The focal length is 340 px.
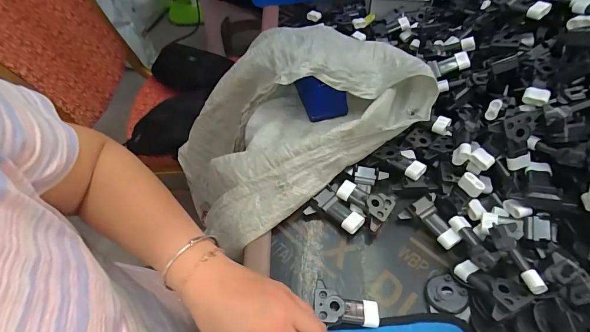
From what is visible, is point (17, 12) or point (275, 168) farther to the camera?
point (17, 12)

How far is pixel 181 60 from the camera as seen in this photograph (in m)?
1.034

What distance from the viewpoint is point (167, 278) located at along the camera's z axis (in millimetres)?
293

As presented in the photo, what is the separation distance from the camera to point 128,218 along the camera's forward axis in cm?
31.0

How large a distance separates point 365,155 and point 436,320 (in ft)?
0.661

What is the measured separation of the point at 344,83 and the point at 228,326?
34.3 cm

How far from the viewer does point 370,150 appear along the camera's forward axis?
437 mm

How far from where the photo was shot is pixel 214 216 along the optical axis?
0.445 m

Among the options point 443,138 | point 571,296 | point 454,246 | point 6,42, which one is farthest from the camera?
point 6,42

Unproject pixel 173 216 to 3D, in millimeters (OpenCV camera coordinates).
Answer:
(-116, 49, 322)

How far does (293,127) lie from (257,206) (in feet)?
0.520

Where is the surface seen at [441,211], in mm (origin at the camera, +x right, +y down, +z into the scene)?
(179, 56, 412)

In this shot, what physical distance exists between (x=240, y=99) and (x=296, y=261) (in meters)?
0.318

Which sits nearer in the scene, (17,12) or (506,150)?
(506,150)

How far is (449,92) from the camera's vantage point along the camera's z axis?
18.61 inches

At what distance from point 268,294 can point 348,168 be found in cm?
21.4

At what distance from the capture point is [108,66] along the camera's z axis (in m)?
0.935

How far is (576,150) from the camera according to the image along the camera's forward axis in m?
0.359

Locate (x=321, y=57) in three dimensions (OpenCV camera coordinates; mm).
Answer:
(35, -145, 452)

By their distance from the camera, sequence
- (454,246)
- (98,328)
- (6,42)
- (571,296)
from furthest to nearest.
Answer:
(6,42) → (454,246) → (571,296) → (98,328)

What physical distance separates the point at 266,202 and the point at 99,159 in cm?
18.3

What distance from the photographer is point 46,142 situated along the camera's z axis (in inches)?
10.50

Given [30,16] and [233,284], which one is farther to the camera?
[30,16]
